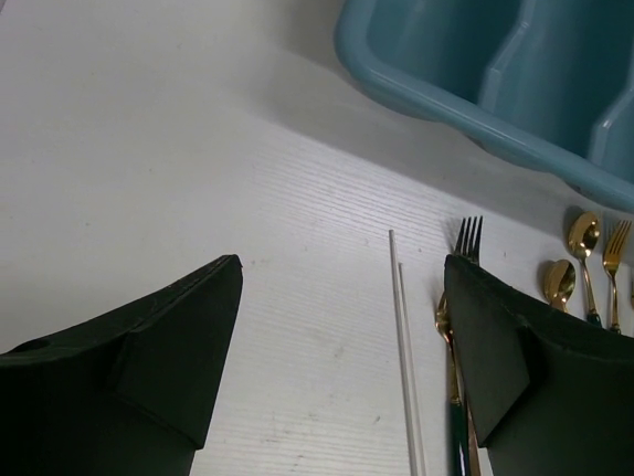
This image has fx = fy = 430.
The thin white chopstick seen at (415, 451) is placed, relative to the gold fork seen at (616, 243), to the left in this shot.
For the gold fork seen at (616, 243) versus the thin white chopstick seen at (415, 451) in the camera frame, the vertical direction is up.
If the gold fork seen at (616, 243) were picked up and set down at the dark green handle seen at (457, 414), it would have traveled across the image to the left.
